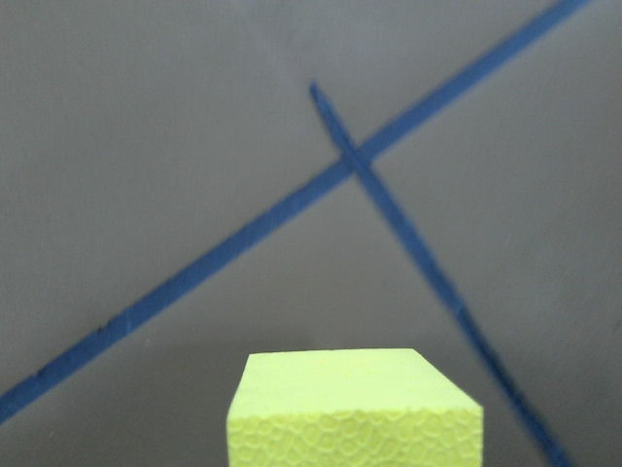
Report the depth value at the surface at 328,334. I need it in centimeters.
About 20.4 centimeters.
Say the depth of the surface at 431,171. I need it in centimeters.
About 21.5 centimeters.
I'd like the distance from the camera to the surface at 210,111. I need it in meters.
About 0.207 meters.
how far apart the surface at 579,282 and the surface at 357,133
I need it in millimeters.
About 129 millimeters.
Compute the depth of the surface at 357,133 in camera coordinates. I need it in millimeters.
About 213 millimeters.
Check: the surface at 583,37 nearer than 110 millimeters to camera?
No.
